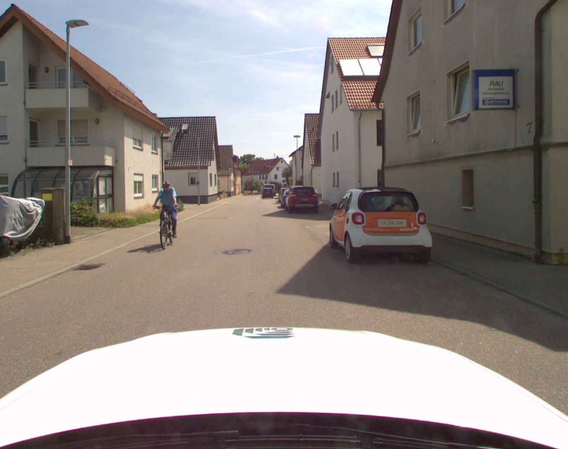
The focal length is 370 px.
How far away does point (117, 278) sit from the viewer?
6421mm

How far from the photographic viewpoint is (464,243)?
9475 mm

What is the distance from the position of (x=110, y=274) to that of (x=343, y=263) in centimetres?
449

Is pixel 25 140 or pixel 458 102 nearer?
pixel 458 102

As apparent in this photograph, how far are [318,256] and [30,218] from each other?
7117 millimetres

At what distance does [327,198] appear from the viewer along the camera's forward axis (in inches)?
1175

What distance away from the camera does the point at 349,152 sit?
72.7ft

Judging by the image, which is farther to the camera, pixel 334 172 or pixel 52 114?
pixel 334 172

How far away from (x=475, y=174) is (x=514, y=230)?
171cm

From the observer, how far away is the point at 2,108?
16.0 m

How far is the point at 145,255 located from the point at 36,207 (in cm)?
352

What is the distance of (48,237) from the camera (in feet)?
33.4

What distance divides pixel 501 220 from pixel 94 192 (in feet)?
50.3

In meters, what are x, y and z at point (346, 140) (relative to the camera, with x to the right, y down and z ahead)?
(3.75, -5.15, 22.76)

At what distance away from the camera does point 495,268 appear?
7.00 m

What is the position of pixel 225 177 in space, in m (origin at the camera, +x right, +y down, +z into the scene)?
(-10.79, -8.33, 65.64)

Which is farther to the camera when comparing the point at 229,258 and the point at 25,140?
the point at 25,140

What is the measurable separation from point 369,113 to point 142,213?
43.8 feet

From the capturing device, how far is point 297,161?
180ft

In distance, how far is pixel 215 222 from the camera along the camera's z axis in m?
17.3

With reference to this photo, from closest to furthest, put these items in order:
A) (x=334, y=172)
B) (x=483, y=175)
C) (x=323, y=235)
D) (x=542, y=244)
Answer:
1. (x=542, y=244)
2. (x=483, y=175)
3. (x=323, y=235)
4. (x=334, y=172)

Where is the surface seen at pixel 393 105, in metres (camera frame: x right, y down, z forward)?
(4.19, -4.59, 14.40)

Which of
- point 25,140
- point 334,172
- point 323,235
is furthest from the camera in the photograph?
point 334,172
